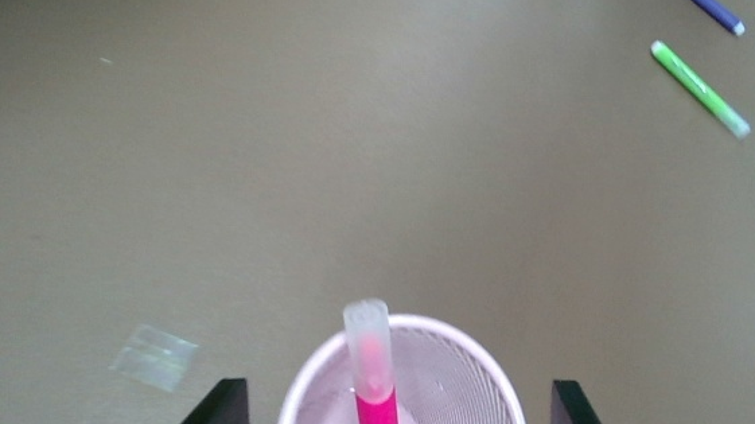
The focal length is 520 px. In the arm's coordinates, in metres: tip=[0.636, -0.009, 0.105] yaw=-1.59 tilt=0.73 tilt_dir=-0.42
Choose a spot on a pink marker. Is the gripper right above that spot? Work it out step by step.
Pink marker: pixel (376, 404)
Going straight down, the gripper lands at: (371, 415)
Gap right in the picture ≈ 0.001 m
Gap up in the picture ≈ 0.004 m
Picture right, in the arm's axes = (cos(yaw), sin(yaw)) = (cos(-1.59), sin(-1.59)) = (-0.019, -1.000)
Picture up, in the arm's axes = (-sin(yaw), cos(yaw)) = (1.000, -0.019)
Move = gap right · picture right + gap up · picture up = 0.001 · (-0.019, -1.000) + 0.004 · (1.000, -0.019) = (0.004, -0.001) m
New position = tip + move = (0.636, -0.009) + (0.004, -0.001) = (0.640, -0.010) m
Distance to move = √(0.004² + (-0.001)²) = 0.004 m
Lined up (within 0.02 m)? 0.004 < 0.02, so yes
